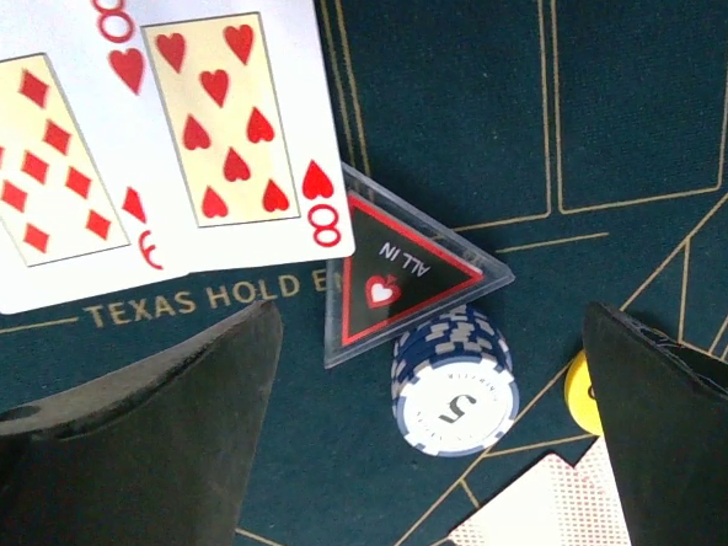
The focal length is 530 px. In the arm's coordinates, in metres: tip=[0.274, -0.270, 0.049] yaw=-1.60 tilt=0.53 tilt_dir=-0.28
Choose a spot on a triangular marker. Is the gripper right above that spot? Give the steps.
Triangular marker: at (417, 272)
Where the gripper would land: (414, 276)
Offset right in the image ≈ 0.001 m
Offset up in the image ≈ 0.001 m
Image right, in the arm's axes = (cos(yaw), sin(yaw)) = (cos(-1.60), sin(-1.60)) = (-0.029, -1.000)
Image up, in the arm's axes = (-sin(yaw), cos(yaw)) = (1.000, -0.029)
Move = offset right · image right + offset up · image up = 0.001 · (-0.029, -1.000) + 0.001 · (1.000, -0.029) = (0.001, -0.001) m
Target = tip + move = (0.274, -0.270) + (0.001, -0.001) = (0.275, -0.271) m
Length of the move = √(0.001² + (-0.001)²) = 0.001 m
Lined up (within 0.02 m)? 0.001 < 0.02, so yes
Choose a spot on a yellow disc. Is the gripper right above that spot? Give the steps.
Yellow disc: at (581, 399)
Where the gripper would land: (414, 276)
Offset right in the image ≈ 0.066 m
Offset up in the image ≈ -0.059 m
Image right, in the arm's axes = (cos(yaw), sin(yaw)) = (cos(-1.60), sin(-1.60)) = (-0.029, -1.000)
Image up, in the arm's axes = (-sin(yaw), cos(yaw)) = (1.000, -0.029)
Move = offset right · image right + offset up · image up = 0.066 · (-0.029, -1.000) + (-0.059) · (1.000, -0.029) = (-0.061, -0.064) m
Target = tip + move = (0.274, -0.270) + (-0.061, -0.064) = (0.213, -0.334) m
Length of the move = √((-0.061)² + (-0.064)²) = 0.088 m
Lined up (within 0.02 m)? 0.088 ≥ 0.02, so no
